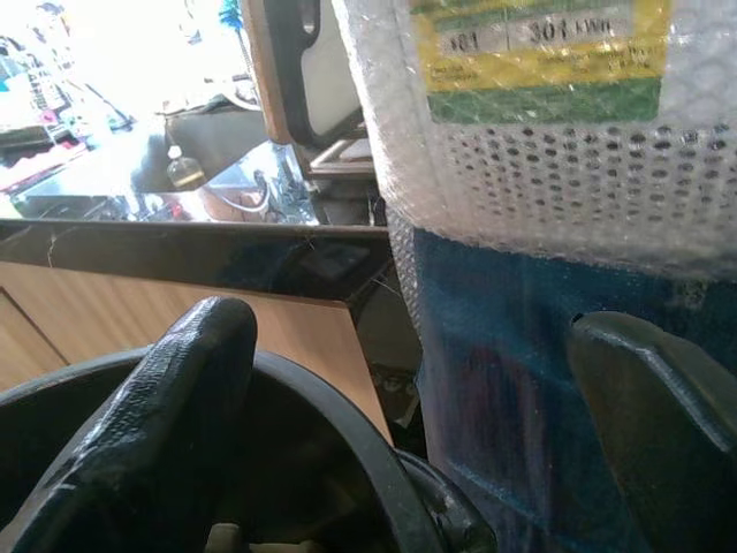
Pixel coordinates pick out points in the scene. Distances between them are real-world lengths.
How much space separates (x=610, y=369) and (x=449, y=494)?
63 millimetres

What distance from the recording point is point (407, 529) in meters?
0.107

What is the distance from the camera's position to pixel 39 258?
2.748ft

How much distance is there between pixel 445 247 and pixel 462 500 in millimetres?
151

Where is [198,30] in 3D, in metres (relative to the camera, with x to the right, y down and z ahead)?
(-0.370, -0.520, 0.993)

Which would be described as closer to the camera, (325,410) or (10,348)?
(325,410)

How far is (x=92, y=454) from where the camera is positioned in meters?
0.056

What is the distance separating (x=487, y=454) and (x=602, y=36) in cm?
28.0

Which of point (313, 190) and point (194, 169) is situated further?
point (194, 169)

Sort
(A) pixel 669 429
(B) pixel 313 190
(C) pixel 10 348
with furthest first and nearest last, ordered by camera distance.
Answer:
(C) pixel 10 348
(B) pixel 313 190
(A) pixel 669 429

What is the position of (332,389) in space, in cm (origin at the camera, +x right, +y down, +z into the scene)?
(-1.3, 3.8, 15.7)

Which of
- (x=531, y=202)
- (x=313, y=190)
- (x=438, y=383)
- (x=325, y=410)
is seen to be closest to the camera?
(x=325, y=410)

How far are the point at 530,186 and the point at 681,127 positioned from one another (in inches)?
2.15

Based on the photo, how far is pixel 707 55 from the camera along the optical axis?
13.0 centimetres

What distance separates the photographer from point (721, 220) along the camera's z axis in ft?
0.528

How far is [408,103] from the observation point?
0.192 meters

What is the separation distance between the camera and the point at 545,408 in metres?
0.271

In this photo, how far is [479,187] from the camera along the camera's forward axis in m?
0.201

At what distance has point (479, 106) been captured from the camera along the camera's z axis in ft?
0.571

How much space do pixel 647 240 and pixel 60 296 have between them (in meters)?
0.962

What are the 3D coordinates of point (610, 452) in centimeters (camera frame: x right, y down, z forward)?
(4.4, 3.3, 8.7)

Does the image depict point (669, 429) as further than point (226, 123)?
No

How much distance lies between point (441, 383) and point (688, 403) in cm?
28.0
